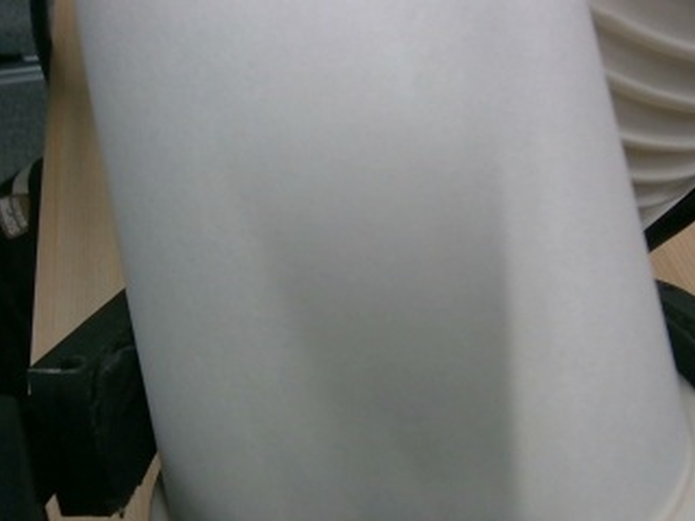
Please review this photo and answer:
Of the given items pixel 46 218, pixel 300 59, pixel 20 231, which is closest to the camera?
pixel 300 59

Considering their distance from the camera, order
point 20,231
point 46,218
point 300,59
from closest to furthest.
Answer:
1. point 300,59
2. point 46,218
3. point 20,231

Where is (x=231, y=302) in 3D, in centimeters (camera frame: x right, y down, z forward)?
(-1.3, 0.5, 5.3)

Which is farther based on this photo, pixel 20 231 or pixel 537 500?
pixel 20 231

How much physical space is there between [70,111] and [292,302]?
0.316 m

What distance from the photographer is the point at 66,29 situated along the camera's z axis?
0.336m

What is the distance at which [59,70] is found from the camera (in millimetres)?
316

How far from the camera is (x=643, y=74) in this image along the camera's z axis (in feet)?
0.334

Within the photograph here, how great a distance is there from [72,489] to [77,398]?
0.52 inches

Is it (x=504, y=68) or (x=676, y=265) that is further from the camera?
(x=676, y=265)

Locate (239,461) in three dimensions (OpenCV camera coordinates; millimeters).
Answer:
(-13, 24, 56)

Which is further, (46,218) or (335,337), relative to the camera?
(46,218)

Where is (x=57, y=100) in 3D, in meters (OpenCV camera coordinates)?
(-0.186, -0.102, 0.303)

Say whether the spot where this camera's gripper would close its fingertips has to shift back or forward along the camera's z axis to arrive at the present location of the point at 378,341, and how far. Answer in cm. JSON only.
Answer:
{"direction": "back", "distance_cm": 6.2}

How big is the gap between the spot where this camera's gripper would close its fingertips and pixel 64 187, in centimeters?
23.7

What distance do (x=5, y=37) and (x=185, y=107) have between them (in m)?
1.548

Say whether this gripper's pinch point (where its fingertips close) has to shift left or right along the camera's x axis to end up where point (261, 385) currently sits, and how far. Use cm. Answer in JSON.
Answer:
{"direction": "left", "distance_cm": 2.0}

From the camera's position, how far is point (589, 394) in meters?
0.051

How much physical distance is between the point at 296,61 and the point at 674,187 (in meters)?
0.126

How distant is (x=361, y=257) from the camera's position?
4.9 centimetres

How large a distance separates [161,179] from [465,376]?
0.135ft

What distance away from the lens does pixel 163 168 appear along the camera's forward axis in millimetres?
55

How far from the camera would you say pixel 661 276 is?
0.840ft

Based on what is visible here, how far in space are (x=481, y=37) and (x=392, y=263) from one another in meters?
0.027

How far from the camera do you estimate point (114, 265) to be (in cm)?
24.5

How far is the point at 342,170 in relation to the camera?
4.9 cm

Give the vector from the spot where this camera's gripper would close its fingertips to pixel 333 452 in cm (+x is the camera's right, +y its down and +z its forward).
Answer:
(-1.2, 1.5, -5.9)
